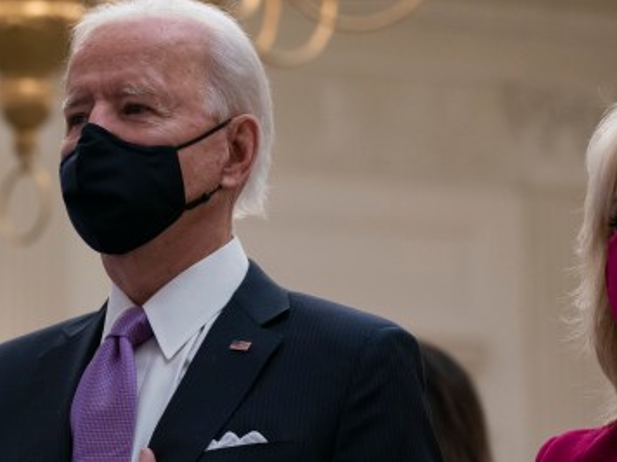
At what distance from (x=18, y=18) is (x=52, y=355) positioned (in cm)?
265

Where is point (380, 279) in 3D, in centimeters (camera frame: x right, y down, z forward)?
(27, 18, 944)

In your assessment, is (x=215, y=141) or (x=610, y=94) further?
(x=610, y=94)

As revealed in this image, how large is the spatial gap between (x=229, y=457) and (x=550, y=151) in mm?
7261

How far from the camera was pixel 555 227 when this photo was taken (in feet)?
32.1

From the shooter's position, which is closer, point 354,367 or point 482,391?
point 354,367

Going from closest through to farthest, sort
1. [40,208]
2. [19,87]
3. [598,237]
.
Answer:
[598,237] < [19,87] < [40,208]

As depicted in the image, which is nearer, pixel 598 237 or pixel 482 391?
pixel 598 237

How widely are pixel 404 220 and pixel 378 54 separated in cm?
65

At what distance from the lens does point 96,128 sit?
280 cm

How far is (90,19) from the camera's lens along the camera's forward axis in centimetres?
294

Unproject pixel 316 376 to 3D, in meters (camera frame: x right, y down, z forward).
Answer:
(0.01, 0.16, 2.76)

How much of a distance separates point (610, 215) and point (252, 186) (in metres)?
0.43

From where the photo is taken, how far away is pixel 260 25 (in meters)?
9.37

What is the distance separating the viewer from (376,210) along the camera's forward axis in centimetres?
952

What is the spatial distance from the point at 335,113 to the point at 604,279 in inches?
268

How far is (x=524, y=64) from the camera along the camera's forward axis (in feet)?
32.4

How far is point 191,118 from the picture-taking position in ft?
9.34

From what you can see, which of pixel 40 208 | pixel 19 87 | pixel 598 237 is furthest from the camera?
pixel 40 208

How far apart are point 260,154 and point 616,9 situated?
7253 mm

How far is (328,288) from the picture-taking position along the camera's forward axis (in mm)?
9347

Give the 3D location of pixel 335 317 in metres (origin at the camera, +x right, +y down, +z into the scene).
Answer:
(0.03, 0.10, 2.83)

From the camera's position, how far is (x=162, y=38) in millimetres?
2871
